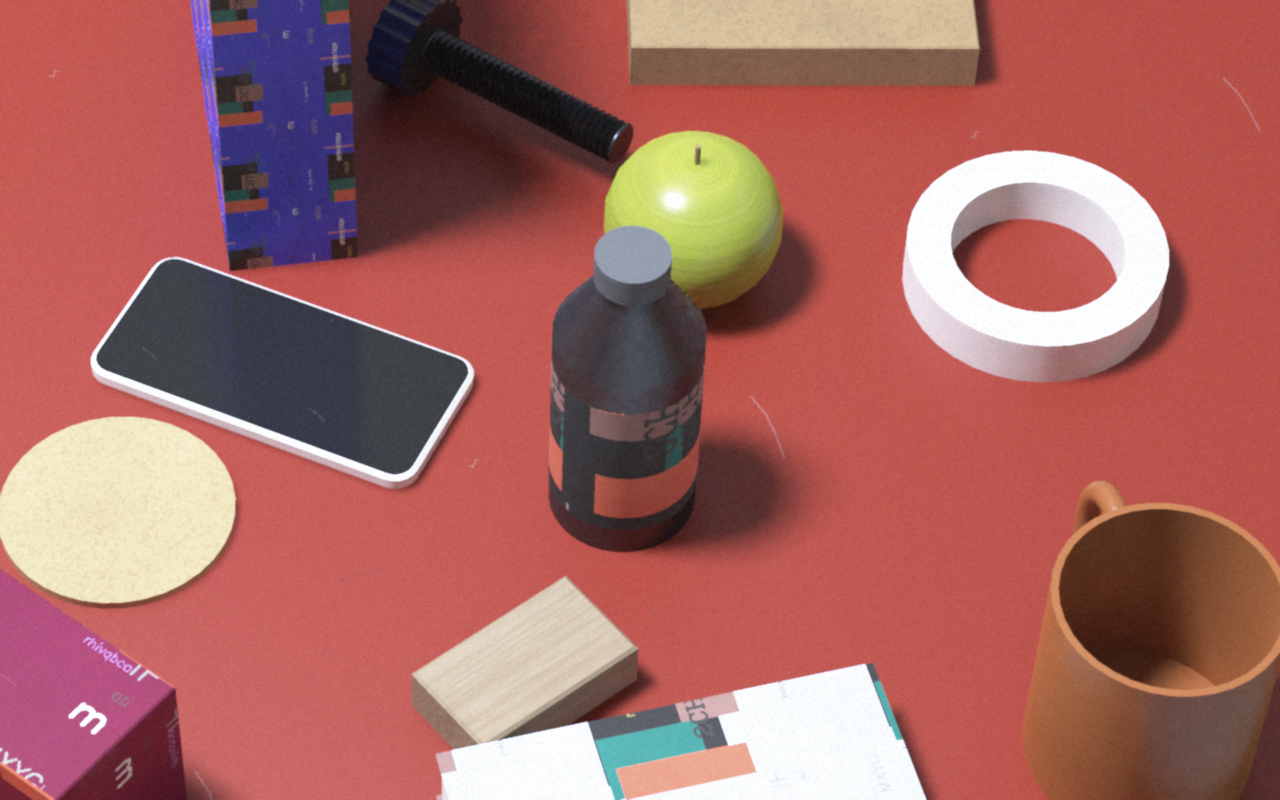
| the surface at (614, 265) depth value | 4.8 feet. |
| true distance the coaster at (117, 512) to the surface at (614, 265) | 0.8 feet. |
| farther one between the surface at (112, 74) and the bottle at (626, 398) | The surface at (112, 74). |
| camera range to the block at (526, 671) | 4.9 feet. |
